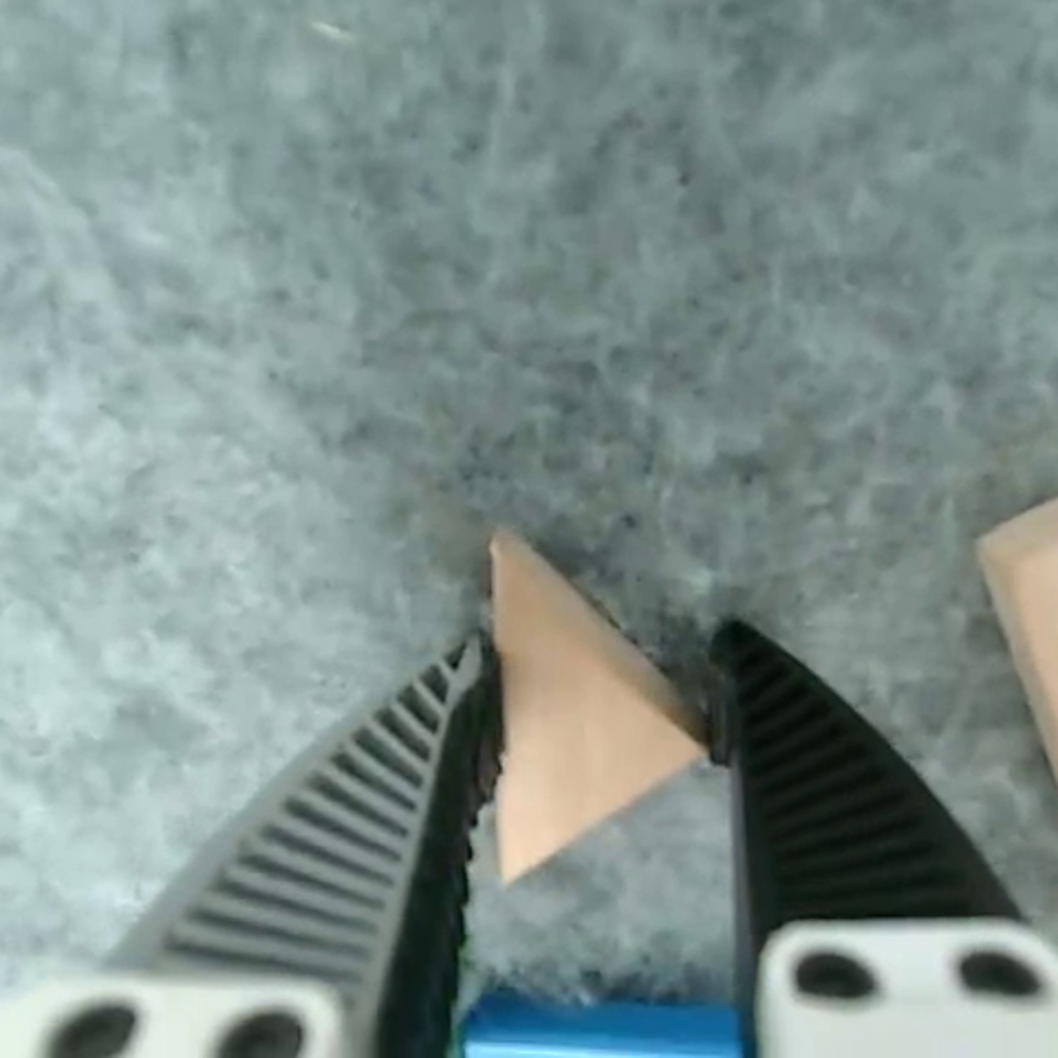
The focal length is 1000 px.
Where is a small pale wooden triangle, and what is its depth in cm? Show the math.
Pixel: (567, 717)
Endpoints: (504, 706), (682, 703)
Size in pixels = √((682 − 504)² + (706 − 703)²) = 178 px
Real size ≈ 2.0 cm
Depth = focal length × real size ÷ size in pixels = 1000 × 2.0 ÷ 178 = 11.2 cm
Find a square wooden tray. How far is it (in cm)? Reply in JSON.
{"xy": [1054, 620], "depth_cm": 10.8}
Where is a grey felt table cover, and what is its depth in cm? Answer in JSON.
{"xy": [801, 267], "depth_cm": 9.7}
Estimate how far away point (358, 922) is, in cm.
8.0
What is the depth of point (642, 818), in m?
0.13
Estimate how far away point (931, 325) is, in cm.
10.0
